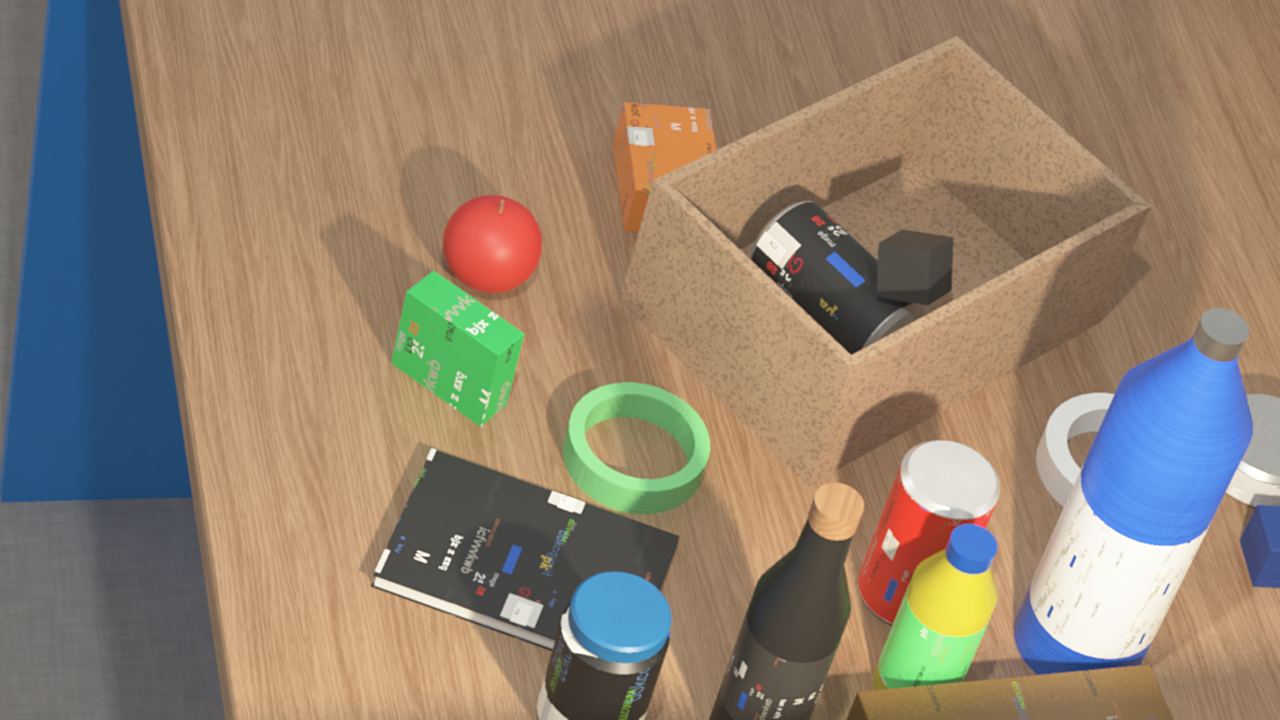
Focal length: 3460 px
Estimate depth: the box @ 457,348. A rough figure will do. 8 feet
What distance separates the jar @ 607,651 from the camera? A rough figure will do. 7 feet
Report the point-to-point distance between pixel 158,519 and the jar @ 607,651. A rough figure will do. 5 feet
